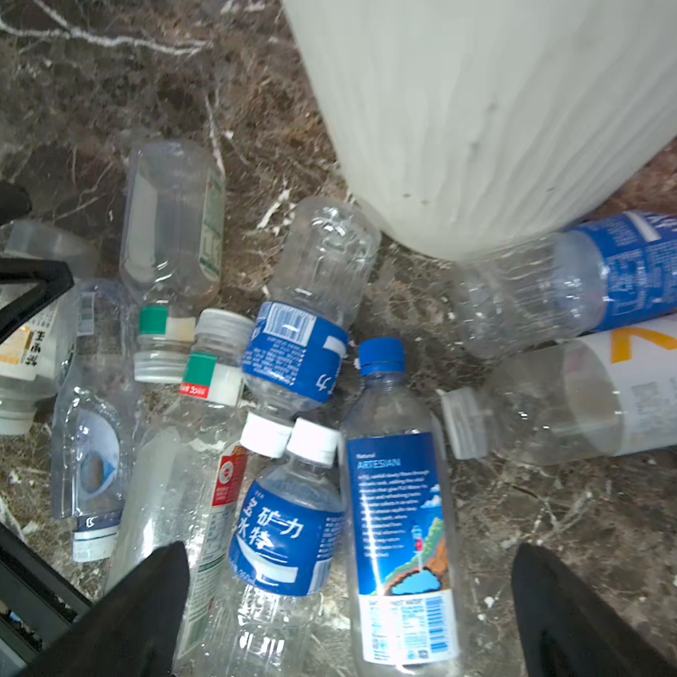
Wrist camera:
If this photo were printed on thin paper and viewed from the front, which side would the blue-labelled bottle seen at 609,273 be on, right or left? Right
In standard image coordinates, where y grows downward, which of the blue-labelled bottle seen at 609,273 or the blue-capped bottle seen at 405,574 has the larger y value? The blue-capped bottle
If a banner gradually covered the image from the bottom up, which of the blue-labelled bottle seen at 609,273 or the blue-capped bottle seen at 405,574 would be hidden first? The blue-capped bottle
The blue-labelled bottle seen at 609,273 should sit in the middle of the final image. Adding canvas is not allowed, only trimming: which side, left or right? Left
